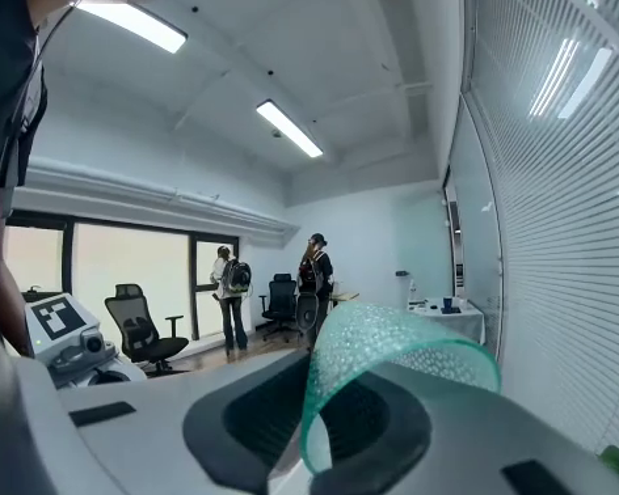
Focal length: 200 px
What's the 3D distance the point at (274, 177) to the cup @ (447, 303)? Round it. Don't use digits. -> Thirteen feet.
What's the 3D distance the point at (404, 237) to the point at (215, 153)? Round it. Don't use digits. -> Eleven feet.
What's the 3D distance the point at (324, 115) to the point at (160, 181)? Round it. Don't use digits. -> Eight feet.
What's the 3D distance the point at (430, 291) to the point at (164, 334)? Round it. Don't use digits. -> Fourteen feet.
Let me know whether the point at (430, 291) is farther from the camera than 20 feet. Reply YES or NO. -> NO.
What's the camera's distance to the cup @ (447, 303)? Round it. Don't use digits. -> Five feet.
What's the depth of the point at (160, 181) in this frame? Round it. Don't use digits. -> Seven feet.
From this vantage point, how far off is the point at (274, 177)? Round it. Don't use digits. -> Fourteen feet.
